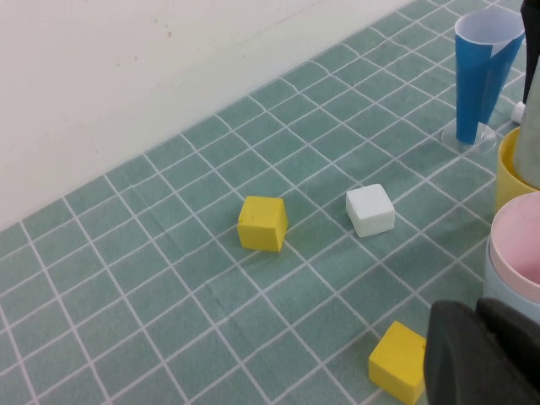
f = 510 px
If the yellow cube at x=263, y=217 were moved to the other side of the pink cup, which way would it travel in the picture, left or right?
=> Right
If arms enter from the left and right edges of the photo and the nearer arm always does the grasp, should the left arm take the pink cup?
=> No
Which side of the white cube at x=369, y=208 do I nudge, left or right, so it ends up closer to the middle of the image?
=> Right
